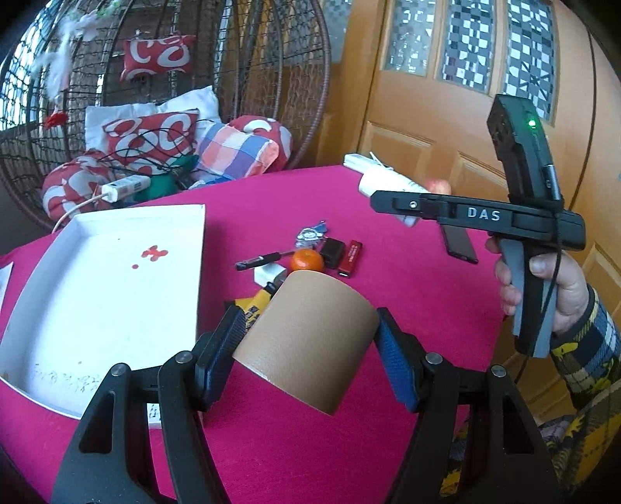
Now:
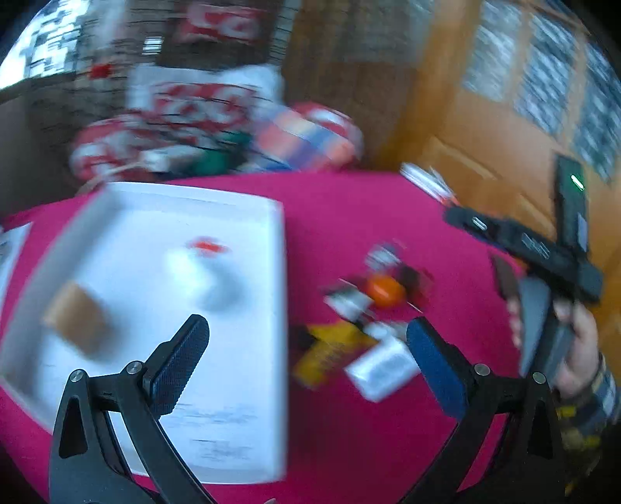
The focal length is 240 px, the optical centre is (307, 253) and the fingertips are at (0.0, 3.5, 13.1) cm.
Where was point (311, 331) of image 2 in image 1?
[237, 303]
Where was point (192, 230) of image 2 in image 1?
[142, 243]
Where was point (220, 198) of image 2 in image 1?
[162, 212]
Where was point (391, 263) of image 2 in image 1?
[312, 238]
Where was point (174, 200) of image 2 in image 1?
[127, 221]
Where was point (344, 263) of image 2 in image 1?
[274, 248]
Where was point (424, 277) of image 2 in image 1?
[350, 246]
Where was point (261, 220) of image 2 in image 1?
[195, 223]
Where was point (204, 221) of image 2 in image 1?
[150, 233]
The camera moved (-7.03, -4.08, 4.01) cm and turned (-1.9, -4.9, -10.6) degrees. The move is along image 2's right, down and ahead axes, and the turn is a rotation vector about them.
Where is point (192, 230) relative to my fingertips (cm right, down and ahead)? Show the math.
Same point in image 1: (142, 243)
Lens distortion: too large to triangulate
Depth ≈ 28.1 cm
Right of the camera ≈ -14.6 cm
Down from the camera ≈ -3.0 cm
Offset = (right, down, depth) − fingertips = (-14.6, -3.0, 28.1) − (0.0, 3.5, 13.1) = (-14.6, -6.5, 15.0) cm
Between the fingers? no
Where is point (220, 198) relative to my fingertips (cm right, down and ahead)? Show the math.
Same point in image 1: (162, 212)
Lens distortion: too large to triangulate
Depth ≈ 29.5 cm
Right of the camera ≈ -11.3 cm
Down from the camera ≈ -7.3 cm
Offset = (right, down, depth) − fingertips = (-11.3, -7.3, 29.5) − (0.0, 3.5, 13.1) = (-11.3, -10.8, 16.4) cm
Between the fingers? no
